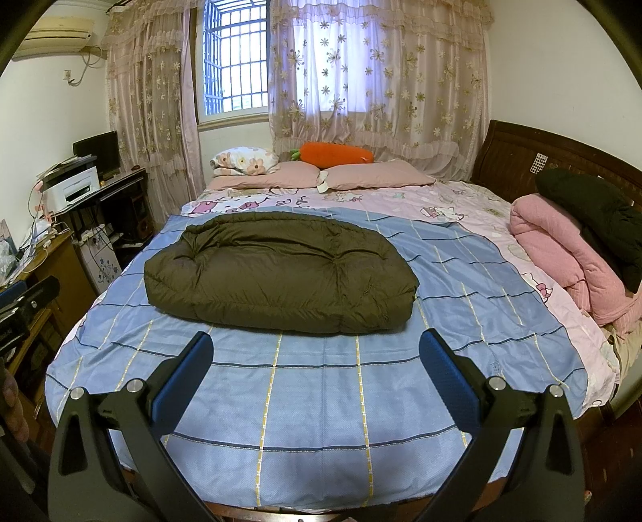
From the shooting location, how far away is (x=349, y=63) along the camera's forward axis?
1.24 meters

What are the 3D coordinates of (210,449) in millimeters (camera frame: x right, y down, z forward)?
(-165, 286, 272)

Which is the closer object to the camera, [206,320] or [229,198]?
[206,320]

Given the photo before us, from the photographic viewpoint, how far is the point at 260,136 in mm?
1567

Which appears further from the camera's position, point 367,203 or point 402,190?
point 402,190

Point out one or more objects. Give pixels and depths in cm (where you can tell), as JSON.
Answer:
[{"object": "black garment", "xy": [598, 217]}, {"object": "pink quilt", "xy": [569, 261]}, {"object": "orange carrot cushion", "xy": [335, 155], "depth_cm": 150.7}]

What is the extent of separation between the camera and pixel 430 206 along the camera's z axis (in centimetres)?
109.7

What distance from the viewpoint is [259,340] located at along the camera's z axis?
474mm

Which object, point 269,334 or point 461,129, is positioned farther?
point 461,129

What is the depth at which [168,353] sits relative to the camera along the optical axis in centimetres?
42.0

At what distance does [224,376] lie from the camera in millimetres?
397

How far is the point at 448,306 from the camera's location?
0.53 metres

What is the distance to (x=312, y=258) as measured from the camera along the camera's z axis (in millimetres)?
509

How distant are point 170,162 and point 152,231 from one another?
2.163 ft

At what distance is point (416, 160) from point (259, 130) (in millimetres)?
1147

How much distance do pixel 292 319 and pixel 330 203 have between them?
79.7 cm

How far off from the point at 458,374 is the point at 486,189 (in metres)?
1.91

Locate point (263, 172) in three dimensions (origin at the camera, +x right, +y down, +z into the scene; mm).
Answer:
(-316, -520, 1338)
